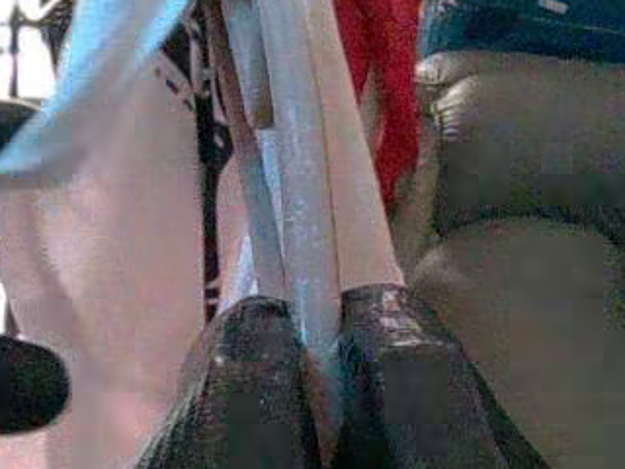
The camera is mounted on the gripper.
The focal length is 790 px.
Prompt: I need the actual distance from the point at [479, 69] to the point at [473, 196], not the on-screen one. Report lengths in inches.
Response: 7.4 in.

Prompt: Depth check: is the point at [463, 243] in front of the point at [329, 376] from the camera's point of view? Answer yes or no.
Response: No.

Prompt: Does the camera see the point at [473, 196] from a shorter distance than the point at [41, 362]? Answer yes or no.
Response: No.

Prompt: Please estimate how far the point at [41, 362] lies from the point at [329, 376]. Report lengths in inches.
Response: 3.4 in.

